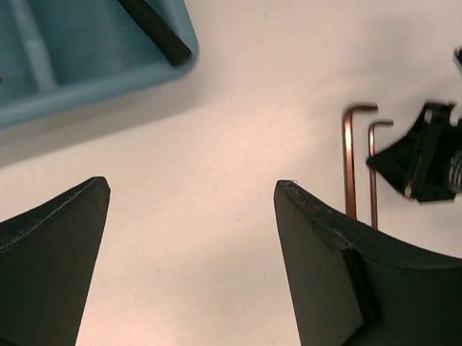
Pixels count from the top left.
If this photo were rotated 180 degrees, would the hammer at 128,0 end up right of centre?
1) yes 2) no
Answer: 1
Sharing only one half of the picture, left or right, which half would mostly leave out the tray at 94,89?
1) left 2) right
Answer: 2
